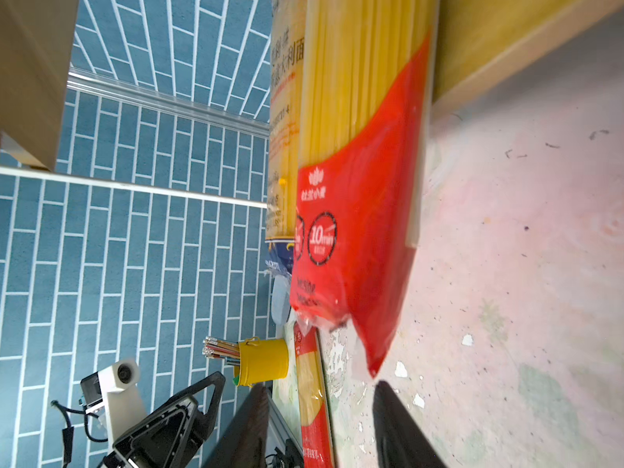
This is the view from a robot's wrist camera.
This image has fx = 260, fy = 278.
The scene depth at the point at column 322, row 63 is twelve centimetres.
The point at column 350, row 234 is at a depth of nine centimetres.
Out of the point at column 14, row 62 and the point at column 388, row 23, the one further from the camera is the point at column 14, row 62.
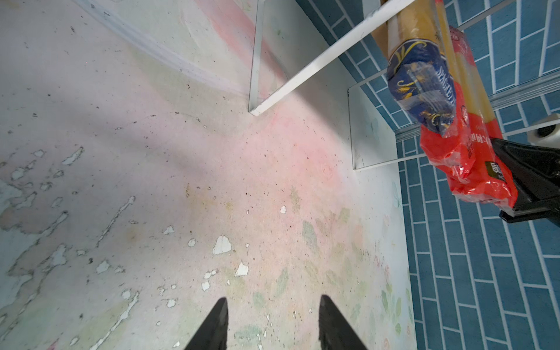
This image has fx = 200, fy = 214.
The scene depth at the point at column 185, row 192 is nineteen centimetres.
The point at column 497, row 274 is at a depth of fifty centimetres.
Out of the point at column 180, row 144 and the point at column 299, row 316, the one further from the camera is the point at column 299, row 316.
